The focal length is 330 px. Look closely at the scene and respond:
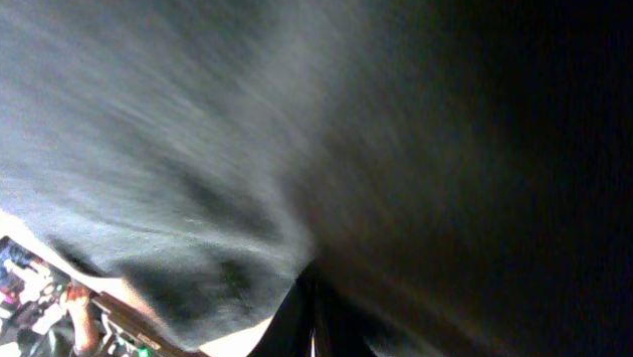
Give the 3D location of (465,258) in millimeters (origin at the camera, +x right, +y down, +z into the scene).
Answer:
(33, 18, 72)

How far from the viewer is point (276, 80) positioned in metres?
0.067

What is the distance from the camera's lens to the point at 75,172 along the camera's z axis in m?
0.113

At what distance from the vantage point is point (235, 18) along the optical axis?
0.198ft

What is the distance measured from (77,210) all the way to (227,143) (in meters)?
0.087

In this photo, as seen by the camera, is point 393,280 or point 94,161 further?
point 94,161

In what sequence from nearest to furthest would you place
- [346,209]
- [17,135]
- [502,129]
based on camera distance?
1. [502,129]
2. [346,209]
3. [17,135]

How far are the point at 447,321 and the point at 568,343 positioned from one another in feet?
0.080

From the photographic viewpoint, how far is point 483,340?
0.082m

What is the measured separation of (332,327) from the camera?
64mm

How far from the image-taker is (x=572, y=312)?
0.218 feet

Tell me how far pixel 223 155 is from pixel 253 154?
0.034 feet

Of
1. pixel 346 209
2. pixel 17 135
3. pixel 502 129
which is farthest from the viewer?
pixel 17 135

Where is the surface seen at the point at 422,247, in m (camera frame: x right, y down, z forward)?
(0.024, 0.016, 0.075)

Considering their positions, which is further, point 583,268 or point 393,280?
point 393,280

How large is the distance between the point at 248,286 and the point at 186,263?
0.027m

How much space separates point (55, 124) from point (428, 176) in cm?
10.9

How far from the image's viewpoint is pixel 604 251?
0.188 feet

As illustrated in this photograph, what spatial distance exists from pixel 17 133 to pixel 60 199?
3.2 centimetres

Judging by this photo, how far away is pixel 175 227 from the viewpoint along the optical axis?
12.0 cm

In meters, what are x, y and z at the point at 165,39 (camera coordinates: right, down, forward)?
(-0.033, -0.030, 0.070)

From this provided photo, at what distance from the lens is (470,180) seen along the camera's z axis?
0.205 ft

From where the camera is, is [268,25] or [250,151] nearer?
[268,25]
